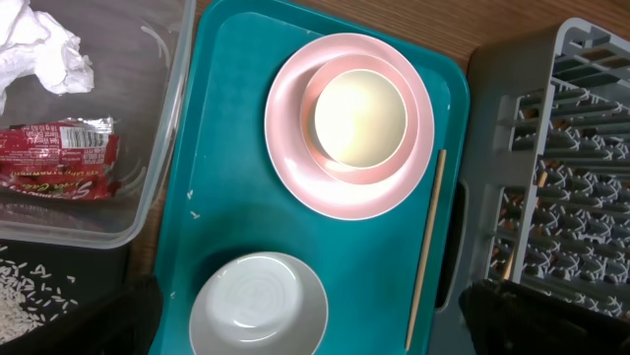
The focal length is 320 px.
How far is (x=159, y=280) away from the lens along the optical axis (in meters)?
0.286

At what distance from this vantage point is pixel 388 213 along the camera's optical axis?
36.4 cm

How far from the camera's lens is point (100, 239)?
18.5cm

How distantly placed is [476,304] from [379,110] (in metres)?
0.196

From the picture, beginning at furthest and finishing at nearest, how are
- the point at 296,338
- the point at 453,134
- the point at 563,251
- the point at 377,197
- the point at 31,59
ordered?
the point at 563,251
the point at 453,134
the point at 377,197
the point at 296,338
the point at 31,59

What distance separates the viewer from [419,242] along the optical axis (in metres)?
0.380

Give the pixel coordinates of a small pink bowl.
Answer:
[317, 159]

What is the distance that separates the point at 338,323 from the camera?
352 mm

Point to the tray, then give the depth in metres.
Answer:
(359, 306), 0.360 metres

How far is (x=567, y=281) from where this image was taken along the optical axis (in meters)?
0.408

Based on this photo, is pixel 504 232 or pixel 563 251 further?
pixel 563 251

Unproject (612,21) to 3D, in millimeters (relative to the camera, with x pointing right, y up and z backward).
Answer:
(435, 231, -466)

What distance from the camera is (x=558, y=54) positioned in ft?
0.983

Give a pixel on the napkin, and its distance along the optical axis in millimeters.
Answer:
[44,49], 231 millimeters

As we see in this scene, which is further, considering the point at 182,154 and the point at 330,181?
the point at 330,181

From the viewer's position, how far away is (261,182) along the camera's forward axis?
0.318 m

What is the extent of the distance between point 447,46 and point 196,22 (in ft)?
0.920

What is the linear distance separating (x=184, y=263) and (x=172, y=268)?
0.011 metres

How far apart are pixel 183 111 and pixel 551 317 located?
284mm

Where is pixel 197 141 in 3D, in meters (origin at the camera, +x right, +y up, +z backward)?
(-0.111, 0.035, -0.297)
